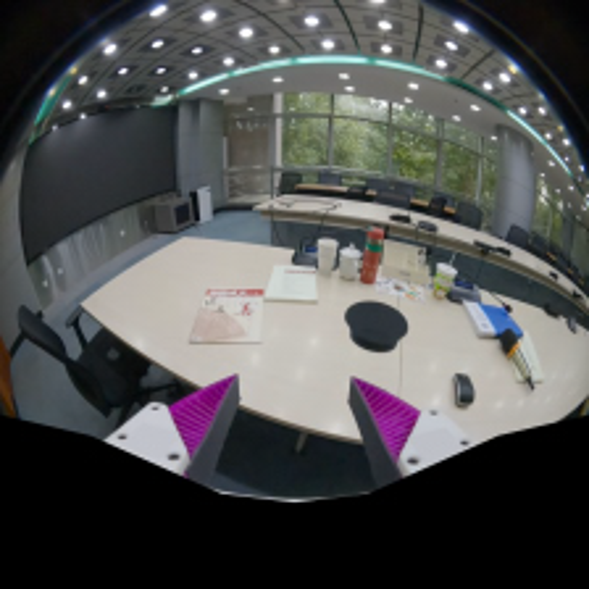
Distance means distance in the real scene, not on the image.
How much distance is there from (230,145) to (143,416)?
20.752 ft

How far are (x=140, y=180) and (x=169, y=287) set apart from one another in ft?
12.414

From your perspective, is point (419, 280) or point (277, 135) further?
point (277, 135)

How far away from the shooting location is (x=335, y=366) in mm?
555

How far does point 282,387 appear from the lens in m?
0.500

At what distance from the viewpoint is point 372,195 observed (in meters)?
3.431

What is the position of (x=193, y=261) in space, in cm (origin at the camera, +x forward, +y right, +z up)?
(107.1, -51.0, 16.2)

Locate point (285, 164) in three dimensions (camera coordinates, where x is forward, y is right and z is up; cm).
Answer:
(502.4, -23.5, 318.0)

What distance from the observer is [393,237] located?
1.976 meters

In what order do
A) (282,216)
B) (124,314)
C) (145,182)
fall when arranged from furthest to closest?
1. (145,182)
2. (282,216)
3. (124,314)

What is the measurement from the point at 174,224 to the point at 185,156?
158.8 centimetres

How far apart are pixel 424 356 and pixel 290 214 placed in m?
1.854

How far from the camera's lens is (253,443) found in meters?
1.008

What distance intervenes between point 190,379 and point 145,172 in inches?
172.54

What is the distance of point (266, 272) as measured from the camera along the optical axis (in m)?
0.979

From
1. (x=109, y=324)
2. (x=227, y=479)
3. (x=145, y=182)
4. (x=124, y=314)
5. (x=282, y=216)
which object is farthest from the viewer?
(x=145, y=182)

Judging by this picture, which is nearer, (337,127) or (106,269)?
(106,269)

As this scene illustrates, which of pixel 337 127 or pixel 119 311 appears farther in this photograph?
pixel 337 127

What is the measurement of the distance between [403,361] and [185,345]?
61.2 centimetres

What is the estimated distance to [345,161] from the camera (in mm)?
4641

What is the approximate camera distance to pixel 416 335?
25.48 inches

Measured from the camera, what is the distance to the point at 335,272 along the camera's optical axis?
0.992m

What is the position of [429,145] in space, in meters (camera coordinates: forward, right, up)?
(3.799, 3.161, 3.461)
